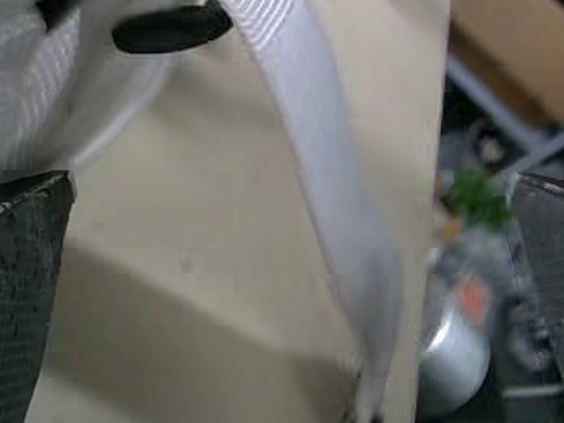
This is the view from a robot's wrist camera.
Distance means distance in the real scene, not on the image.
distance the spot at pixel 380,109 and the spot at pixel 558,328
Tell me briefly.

Straight line: 11.7 cm.

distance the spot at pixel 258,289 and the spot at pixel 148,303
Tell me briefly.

Straight line: 2.6 cm.

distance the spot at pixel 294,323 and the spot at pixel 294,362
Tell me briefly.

Straight line: 0.8 cm.

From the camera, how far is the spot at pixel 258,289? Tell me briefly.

Maybe 13.3 cm.

